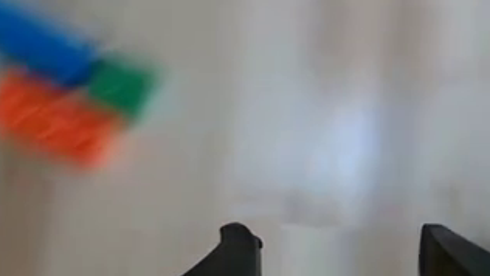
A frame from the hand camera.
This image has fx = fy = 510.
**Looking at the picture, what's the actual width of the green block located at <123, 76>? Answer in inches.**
1.3 inches.

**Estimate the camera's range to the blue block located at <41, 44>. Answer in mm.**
256 millimeters.

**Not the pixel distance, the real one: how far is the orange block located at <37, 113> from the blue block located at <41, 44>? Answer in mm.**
36 millimeters.

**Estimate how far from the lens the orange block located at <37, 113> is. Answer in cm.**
26.2 centimeters.

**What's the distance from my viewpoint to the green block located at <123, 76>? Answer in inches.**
10.6 inches.

